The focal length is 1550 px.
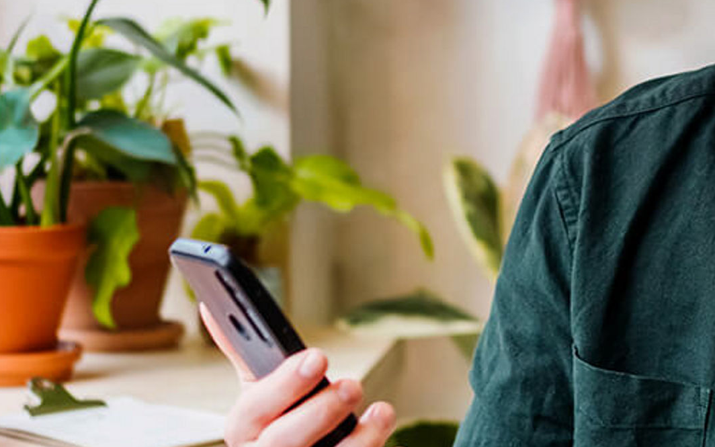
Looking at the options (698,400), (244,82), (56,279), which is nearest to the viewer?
(698,400)

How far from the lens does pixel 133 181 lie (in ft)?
6.78

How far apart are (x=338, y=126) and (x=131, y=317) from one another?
58 cm

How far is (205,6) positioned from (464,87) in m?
0.49

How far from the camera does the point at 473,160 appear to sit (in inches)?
97.3

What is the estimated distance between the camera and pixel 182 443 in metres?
1.60

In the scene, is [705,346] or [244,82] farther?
[244,82]

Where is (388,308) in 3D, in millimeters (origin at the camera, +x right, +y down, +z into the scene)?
(46, 123, 2237)

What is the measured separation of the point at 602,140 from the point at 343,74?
1.27 m

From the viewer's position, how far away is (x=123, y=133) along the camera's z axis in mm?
1890

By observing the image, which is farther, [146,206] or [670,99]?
[146,206]

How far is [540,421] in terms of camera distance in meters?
1.31

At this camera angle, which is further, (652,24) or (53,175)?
(652,24)

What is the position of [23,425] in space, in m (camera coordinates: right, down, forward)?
(-0.35, 0.21, 1.66)

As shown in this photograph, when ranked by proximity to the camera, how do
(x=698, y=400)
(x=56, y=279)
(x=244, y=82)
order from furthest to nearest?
(x=244, y=82) > (x=56, y=279) > (x=698, y=400)

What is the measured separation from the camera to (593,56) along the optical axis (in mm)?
2507

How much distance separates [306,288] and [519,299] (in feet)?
3.67

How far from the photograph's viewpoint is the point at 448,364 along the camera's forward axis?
103 inches

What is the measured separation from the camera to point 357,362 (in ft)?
6.81

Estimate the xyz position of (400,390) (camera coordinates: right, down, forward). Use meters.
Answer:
(0.07, 0.28, 2.61)

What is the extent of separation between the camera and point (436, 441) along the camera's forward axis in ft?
7.09

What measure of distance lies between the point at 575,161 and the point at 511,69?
1.21m

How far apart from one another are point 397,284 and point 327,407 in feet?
5.49
